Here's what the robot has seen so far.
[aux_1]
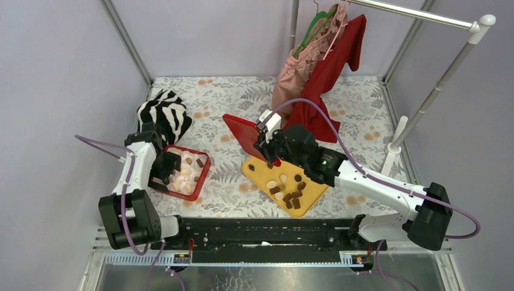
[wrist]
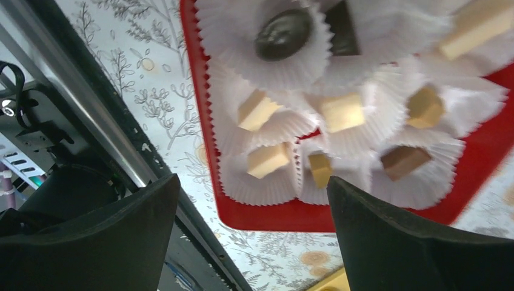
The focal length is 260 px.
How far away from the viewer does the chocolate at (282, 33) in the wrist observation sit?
Approximately 0.153m.
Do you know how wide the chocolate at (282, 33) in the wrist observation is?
Somewhere near 0.024m.
